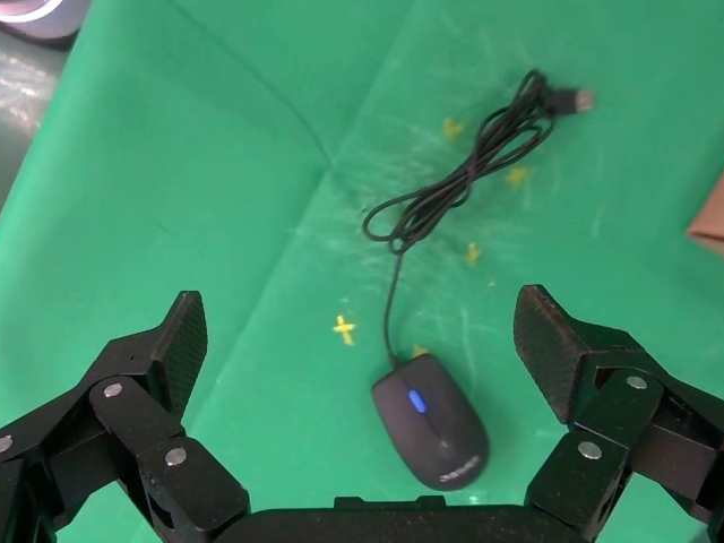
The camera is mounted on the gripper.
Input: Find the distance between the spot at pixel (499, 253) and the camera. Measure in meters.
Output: 0.340 meters.
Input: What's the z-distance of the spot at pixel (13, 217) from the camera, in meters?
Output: 0.269 meters.
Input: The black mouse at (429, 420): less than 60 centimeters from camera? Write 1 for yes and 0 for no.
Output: 1
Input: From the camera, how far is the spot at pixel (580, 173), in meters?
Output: 0.339 meters.
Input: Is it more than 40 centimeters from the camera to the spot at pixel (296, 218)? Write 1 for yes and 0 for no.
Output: 0
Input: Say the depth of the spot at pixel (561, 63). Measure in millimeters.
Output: 317 millimeters.
